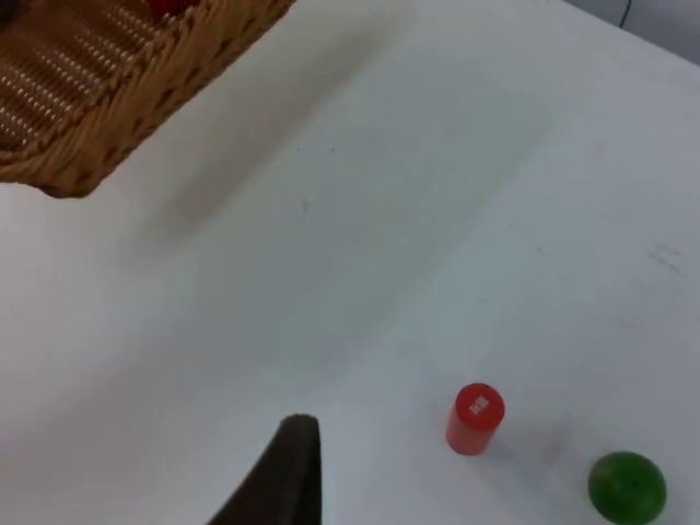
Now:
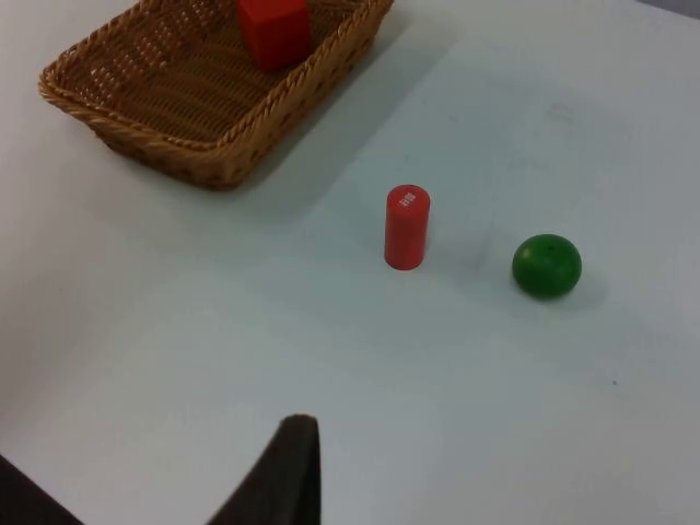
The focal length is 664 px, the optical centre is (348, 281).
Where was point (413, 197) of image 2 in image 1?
[486, 402]
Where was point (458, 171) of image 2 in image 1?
[538, 324]
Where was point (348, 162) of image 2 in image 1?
[416, 297]
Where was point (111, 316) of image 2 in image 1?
[153, 473]
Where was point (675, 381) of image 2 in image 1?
out of view
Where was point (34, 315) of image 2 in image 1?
[76, 462]
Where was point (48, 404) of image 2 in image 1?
out of view
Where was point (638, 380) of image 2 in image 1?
out of view
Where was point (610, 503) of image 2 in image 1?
out of view
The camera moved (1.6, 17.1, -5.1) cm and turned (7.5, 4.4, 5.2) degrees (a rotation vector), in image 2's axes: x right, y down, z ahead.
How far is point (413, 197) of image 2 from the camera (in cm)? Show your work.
Match in image 1: (486, 402)
Lens distortion: small
Corrected for the turn = (486, 402) rotated by (-7.5, -4.4, -5.2) degrees = (452, 481)
Disparity in y = 481 - 197 = 284 px
Pixels from centre = 481 - 281 = 200 px
Depth = (focal length * move down - pixels from centre * move ahead) / disparity = (664 * 17.1 - 200 * (-5.1)) / 284 = (11354.4 - (-1020)) / 284 = 12374.4 / 284 = 43.6 cm
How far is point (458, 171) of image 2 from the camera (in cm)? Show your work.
Match in image 1: (538, 324)
Lens distortion: small
Corrected for the turn = (538, 324) rotated by (-7.5, -4.4, -5.2) degrees = (493, 396)
Disparity in y = 396 - 171 = 225 px
Pixels from centre = 396 - 281 = 115 px
Depth = (focal length * move down - pixels from centre * move ahead) / disparity = (664 * 17.1 - 115 * (-5.1)) / 225 = (11354.4 - (-586.5)) / 225 = 11940.9 / 225 = 53.1 cm
